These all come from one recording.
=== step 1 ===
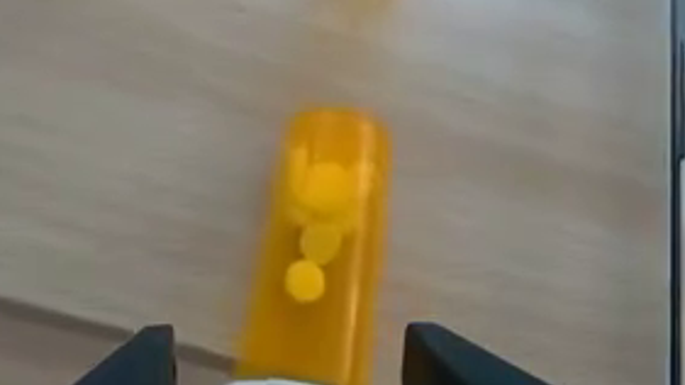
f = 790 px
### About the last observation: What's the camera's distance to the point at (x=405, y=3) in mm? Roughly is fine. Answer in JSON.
{"value_mm": 195}

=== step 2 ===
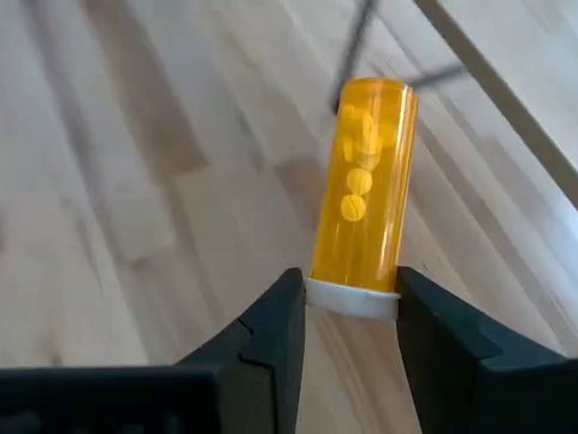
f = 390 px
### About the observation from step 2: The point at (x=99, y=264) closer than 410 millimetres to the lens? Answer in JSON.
{"value": true}

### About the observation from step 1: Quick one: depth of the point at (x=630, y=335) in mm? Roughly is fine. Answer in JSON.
{"value_mm": 168}

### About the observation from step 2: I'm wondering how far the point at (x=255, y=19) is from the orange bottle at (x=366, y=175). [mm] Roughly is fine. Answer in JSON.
{"value_mm": 335}

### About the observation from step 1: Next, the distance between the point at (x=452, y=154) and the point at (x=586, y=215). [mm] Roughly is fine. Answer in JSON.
{"value_mm": 31}

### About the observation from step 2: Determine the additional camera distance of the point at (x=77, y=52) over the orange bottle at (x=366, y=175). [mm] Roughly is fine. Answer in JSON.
{"value_mm": 239}

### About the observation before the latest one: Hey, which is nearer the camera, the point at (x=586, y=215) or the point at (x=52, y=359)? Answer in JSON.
{"value": "point at (x=586, y=215)"}

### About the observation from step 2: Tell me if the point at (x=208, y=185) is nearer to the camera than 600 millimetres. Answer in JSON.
{"value": true}

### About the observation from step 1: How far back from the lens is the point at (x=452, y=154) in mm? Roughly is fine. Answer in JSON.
{"value_mm": 179}

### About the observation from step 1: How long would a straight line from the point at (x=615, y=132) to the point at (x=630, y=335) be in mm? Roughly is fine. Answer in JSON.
{"value_mm": 48}

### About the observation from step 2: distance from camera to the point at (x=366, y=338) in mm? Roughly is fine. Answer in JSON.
{"value_mm": 271}

